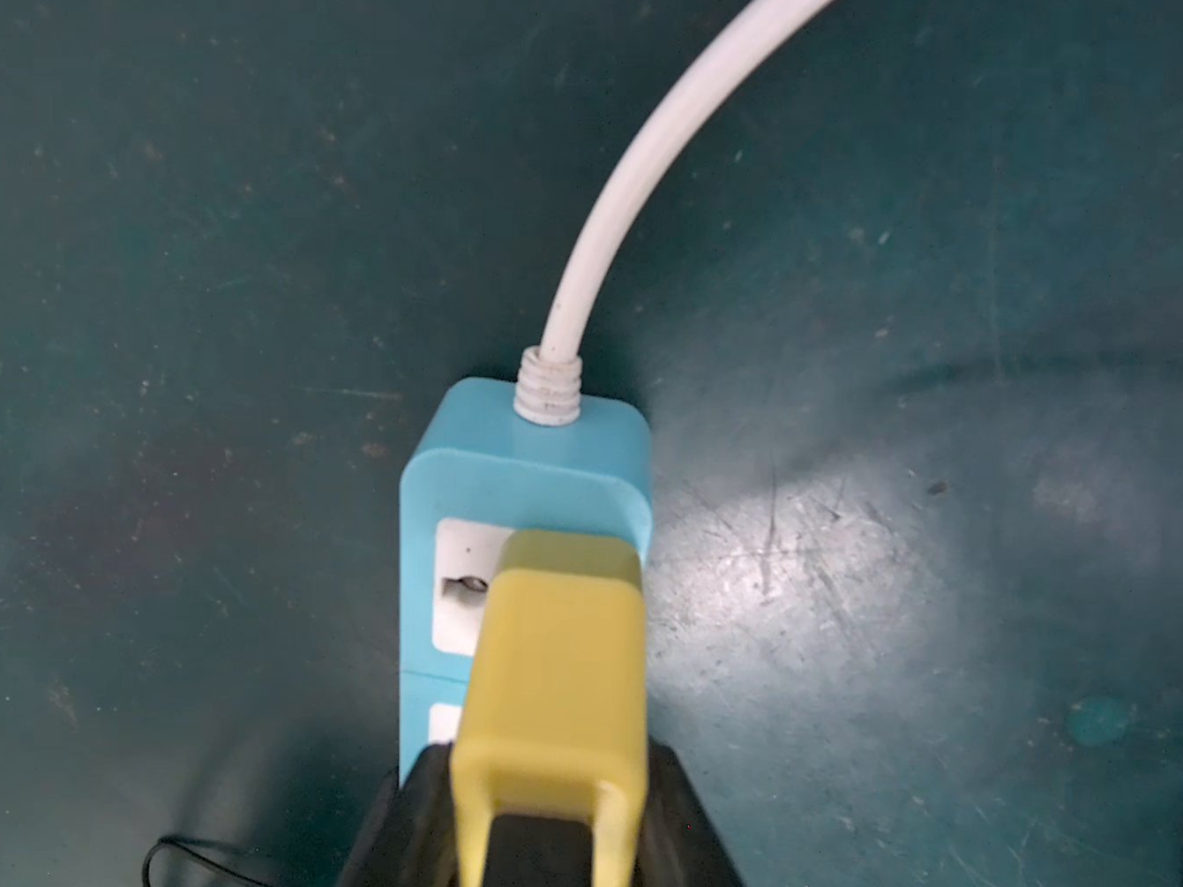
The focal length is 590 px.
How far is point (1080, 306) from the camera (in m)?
0.108
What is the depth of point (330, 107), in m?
0.123
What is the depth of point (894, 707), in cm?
15.1
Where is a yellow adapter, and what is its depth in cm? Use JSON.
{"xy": [551, 745], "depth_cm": 7.1}
